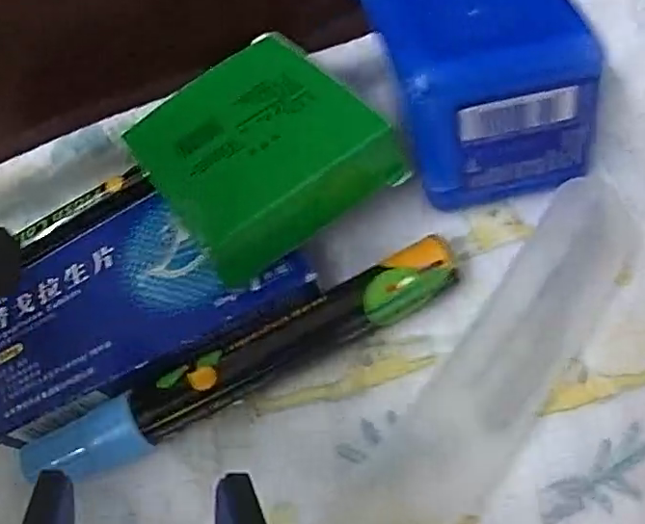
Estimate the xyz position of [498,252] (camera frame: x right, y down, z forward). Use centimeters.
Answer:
(5.0, -0.4, 16.1)

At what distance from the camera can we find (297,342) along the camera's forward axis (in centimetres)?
14.9

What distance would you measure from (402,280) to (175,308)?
6.1cm

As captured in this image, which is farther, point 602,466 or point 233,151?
point 233,151

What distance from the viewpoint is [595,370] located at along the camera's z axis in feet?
0.459

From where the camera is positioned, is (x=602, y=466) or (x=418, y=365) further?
(x=418, y=365)

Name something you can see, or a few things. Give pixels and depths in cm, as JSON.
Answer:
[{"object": "white printed cloth", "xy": [627, 484], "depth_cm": 12.5}]

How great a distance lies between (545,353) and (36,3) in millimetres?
171

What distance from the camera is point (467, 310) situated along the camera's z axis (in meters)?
0.156

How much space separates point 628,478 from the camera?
0.412ft

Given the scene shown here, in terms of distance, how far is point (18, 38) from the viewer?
0.157 m

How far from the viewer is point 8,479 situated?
0.161m

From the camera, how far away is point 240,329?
0.498 ft

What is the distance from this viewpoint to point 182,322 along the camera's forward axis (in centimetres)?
15.4

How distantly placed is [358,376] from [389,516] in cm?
3.7

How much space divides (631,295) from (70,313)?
16.1 centimetres

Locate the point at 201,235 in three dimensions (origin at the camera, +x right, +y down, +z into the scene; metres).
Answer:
(-0.029, -0.006, 0.140)
